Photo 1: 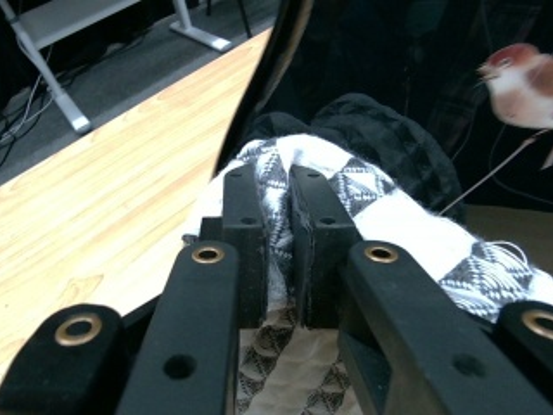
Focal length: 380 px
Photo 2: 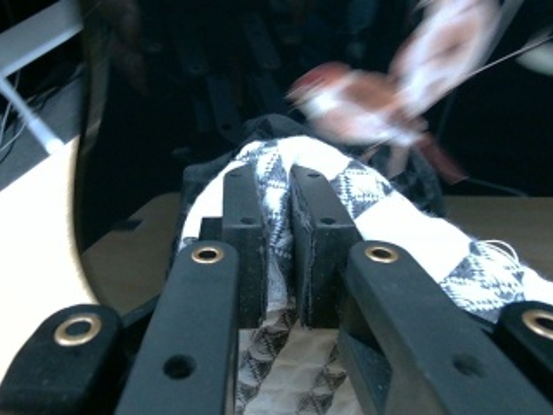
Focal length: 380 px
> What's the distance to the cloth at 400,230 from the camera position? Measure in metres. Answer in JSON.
{"value_m": 0.10}
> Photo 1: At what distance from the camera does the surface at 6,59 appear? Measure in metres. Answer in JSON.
{"value_m": 1.67}
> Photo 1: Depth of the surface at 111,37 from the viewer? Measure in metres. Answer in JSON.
{"value_m": 1.99}
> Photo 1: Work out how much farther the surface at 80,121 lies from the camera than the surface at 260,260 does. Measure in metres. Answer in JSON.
{"value_m": 1.48}
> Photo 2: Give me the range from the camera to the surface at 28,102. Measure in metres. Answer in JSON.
{"value_m": 1.82}
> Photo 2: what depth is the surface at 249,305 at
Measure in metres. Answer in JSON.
{"value_m": 0.08}
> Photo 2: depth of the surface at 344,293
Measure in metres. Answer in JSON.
{"value_m": 0.08}
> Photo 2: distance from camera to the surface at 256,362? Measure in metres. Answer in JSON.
{"value_m": 0.10}
